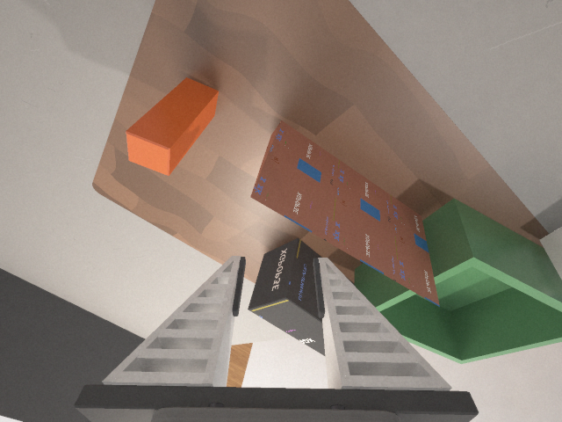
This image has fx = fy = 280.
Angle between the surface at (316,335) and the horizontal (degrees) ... 0 deg
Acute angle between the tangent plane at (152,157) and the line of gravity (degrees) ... 90 deg
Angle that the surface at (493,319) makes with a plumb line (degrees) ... 0 deg
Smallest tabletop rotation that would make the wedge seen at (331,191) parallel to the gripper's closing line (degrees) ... 31 deg
